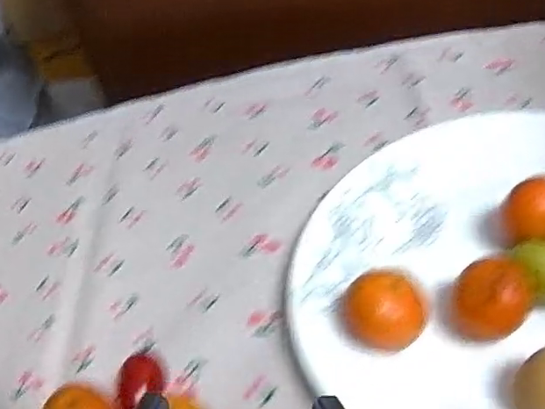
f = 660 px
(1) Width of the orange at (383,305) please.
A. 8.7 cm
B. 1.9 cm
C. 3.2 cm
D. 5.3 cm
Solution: C.
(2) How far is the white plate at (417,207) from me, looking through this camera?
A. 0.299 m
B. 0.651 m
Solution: A.
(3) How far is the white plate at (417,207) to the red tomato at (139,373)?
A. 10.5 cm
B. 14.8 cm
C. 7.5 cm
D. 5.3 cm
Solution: B.
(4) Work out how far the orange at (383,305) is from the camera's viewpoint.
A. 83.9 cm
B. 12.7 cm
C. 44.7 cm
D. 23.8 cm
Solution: D.
